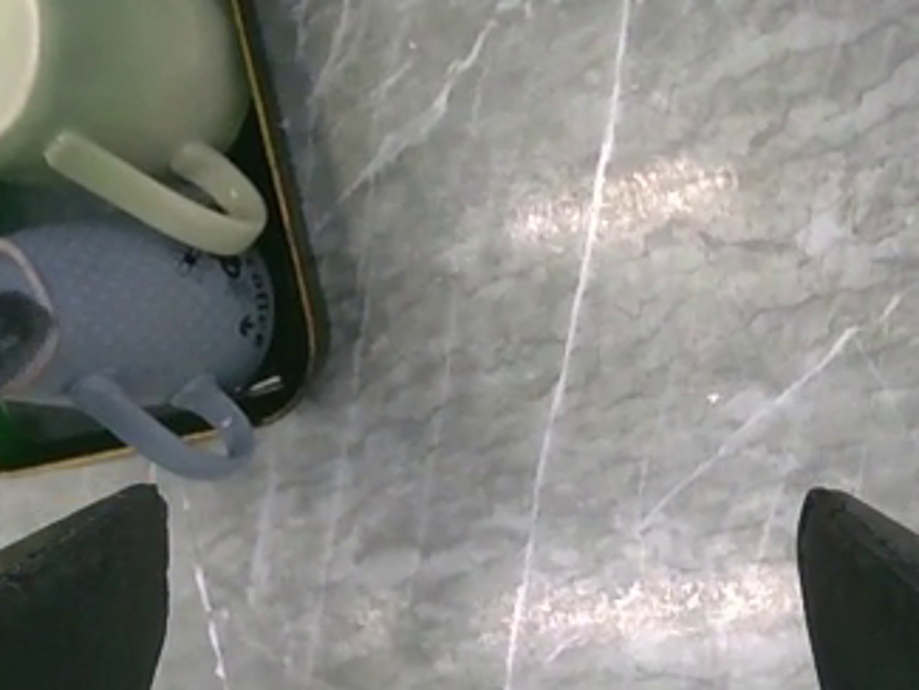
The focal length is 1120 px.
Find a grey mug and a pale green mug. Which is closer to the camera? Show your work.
Grey mug: at (165, 326), depth ≈ 34.4 cm
Pale green mug: at (43, 38), depth ≈ 30.6 cm
Compare the depths: 30.6 < 34.4
Answer: pale green mug
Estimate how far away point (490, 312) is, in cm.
36.5
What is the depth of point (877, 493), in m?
0.324
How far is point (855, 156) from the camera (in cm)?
31.3
